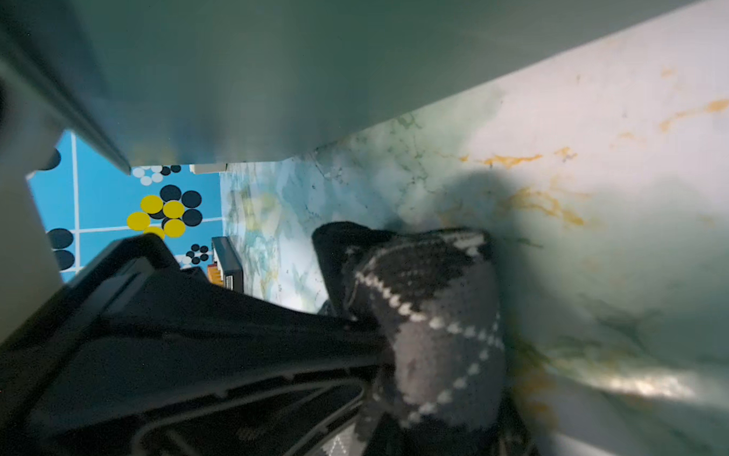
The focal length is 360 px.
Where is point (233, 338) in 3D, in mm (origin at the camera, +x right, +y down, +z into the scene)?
(-33, 28, 110)

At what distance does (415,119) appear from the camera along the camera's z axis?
0.395 feet

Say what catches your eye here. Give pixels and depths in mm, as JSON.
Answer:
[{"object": "socks", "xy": [434, 320], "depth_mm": 75}]

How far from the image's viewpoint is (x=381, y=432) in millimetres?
80

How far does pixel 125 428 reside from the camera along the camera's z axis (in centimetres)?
10.2

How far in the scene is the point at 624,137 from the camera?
0.187ft

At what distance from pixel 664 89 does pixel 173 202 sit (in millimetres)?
735

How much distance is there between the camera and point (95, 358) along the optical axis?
0.348 ft

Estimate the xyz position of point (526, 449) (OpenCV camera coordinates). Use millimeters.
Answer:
(33, 43, 70)

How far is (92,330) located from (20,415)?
22 mm

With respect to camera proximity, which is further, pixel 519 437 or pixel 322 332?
pixel 322 332

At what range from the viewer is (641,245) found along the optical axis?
56 mm

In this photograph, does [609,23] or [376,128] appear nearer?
[609,23]

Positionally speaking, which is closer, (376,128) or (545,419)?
(545,419)

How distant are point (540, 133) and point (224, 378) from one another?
0.094 meters

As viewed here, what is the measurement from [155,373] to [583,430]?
10.0 centimetres

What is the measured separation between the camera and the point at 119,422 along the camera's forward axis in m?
0.101

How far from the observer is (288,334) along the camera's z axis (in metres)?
0.109
